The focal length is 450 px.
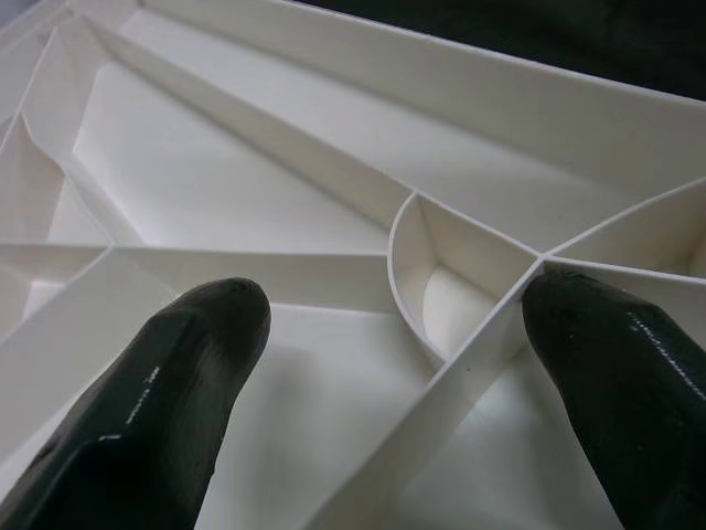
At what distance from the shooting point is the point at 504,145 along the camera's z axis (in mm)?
144

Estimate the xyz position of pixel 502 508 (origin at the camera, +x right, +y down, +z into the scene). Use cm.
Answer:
(3.1, 5.2, 9.5)

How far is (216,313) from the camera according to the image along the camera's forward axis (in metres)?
0.077

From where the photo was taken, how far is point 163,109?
229 millimetres

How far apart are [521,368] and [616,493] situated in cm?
4.0

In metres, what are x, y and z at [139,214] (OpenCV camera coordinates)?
(-0.094, -0.021, 0.194)

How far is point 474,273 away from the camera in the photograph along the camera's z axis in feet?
0.400

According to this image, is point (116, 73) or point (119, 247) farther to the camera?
point (116, 73)

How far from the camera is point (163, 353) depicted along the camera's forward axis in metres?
0.064

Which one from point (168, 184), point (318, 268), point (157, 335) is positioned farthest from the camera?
point (168, 184)

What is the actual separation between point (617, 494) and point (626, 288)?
0.044 meters

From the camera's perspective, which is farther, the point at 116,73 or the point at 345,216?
the point at 116,73

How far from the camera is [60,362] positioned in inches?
5.71

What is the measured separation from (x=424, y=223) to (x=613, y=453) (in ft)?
0.246

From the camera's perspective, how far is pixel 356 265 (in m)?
0.127

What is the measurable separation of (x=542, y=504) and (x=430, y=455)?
0.025 m

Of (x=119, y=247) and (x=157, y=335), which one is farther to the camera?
(x=119, y=247)

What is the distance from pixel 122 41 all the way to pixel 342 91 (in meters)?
0.167

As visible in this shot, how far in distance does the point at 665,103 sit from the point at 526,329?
64mm

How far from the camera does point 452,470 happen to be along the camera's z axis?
4.05 inches

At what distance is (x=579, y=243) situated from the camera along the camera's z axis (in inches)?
4.18

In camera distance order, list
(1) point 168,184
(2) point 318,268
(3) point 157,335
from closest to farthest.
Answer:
(3) point 157,335 < (2) point 318,268 < (1) point 168,184

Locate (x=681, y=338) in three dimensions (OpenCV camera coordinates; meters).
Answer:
(0.046, 0.011, 0.064)
